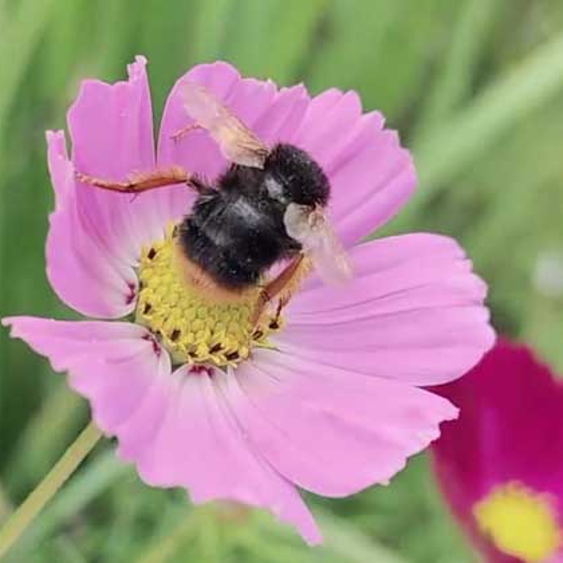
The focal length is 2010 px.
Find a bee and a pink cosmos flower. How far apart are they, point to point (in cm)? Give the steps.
Bee: at (248, 211), depth ≈ 22.4 cm
Pink cosmos flower: at (205, 351), depth ≈ 23.8 cm
Offset across the image ≈ 1.7 cm
Depth offset = 23.8 − 22.4 = 1.4 cm
Distance = √(offset across the image² + depth offset²) = √(1.7² + 1.4²) = 2.2 cm
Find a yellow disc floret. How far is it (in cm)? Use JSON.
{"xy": [196, 311], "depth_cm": 23.7}
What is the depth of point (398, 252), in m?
0.244
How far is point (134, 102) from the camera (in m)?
0.228
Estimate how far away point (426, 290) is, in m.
0.242
